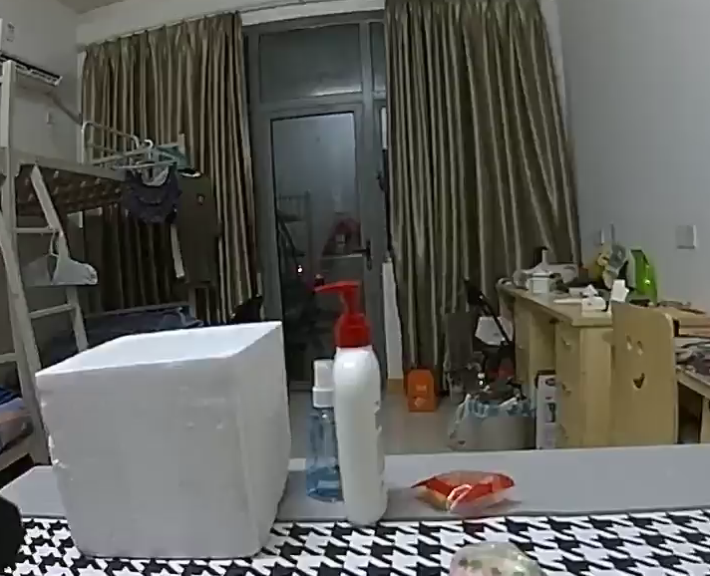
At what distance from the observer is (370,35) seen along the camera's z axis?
4.062 metres

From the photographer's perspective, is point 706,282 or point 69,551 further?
point 706,282

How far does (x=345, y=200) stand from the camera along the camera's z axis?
4.146 m

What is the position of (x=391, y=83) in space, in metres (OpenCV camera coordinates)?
(0.215, -1.371, 3.895)

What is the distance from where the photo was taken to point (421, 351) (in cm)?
390.0

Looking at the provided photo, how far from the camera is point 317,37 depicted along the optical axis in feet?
13.485

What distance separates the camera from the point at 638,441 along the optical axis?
3.961 feet

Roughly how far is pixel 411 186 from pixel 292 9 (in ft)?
5.103

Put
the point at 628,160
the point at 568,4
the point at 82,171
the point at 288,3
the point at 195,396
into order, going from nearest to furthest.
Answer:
the point at 195,396 → the point at 82,171 → the point at 628,160 → the point at 568,4 → the point at 288,3

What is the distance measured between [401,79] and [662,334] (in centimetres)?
319.0

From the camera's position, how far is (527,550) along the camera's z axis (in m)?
0.408

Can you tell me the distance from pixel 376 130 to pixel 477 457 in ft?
12.172

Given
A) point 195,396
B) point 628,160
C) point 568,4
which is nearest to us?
point 195,396

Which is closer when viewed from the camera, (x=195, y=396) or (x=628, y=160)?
(x=195, y=396)

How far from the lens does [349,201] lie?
4.145 meters

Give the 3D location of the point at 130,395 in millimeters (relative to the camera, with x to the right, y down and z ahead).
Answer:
(-166, 72, 423)

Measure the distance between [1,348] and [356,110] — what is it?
106.25 inches

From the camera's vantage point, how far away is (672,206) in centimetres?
227.9

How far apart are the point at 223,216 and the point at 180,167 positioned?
0.461m

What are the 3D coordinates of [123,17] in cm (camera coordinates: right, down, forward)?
(-171.9, -212.2, 406.2)

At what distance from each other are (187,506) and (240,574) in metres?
0.066

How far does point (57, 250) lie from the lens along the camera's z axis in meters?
2.133

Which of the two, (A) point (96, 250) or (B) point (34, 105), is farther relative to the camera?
(A) point (96, 250)
